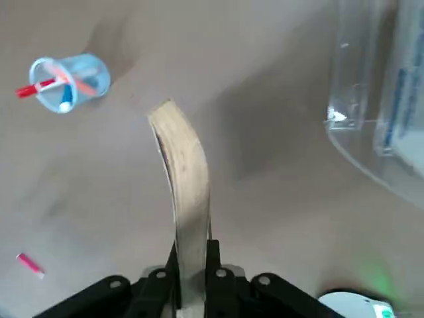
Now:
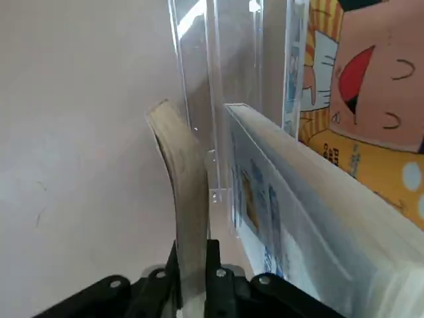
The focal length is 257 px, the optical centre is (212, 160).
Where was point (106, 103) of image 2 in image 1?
[253, 18]
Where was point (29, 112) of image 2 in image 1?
[180, 31]
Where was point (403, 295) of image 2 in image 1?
out of view
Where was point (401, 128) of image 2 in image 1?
out of view
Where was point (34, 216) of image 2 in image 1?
hidden
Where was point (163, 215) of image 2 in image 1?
[286, 146]
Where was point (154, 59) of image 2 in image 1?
out of view
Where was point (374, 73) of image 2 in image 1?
out of view
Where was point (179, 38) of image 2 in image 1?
out of view
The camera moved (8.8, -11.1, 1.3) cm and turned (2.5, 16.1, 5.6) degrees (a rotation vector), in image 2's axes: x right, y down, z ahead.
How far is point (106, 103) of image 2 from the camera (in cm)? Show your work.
Same point in image 1: (253, 18)
Lens distortion: small
Without the rotation = (253, 18) rotated by (-2.5, -16.1, -5.6) degrees = (167, 32)
Disparity in y = 32 − 103 = -71 px
Pixels from centre = 32 − 160 = -128 px
Depth = (focal length × move down − pixels from centre × move ahead) ÷ disparity = (257 × (-11.1) − (-128) × 1.3) ÷ (-71) = (-2852.7 − (-166.4)) ÷ (-71) = -2686.3 ÷ (-71) = 37.8 cm
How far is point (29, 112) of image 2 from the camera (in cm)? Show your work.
Same point in image 1: (180, 31)
Lens distortion: small
Without the rotation = (180, 31) rotated by (-2.5, -16.1, -5.6) degrees = (90, 42)
Disparity in y = 42 − 112 = -70 px
Pixels from centre = 42 − 160 = -118 px
Depth = (focal length × move down − pixels from centre × move ahead) ÷ disparity = (257 × (-11.1) − (-118) × 1.3) ÷ (-70) = (-2852.7 − (-153.4)) ÷ (-70) = -2699.3 ÷ (-70) = 38.6 cm
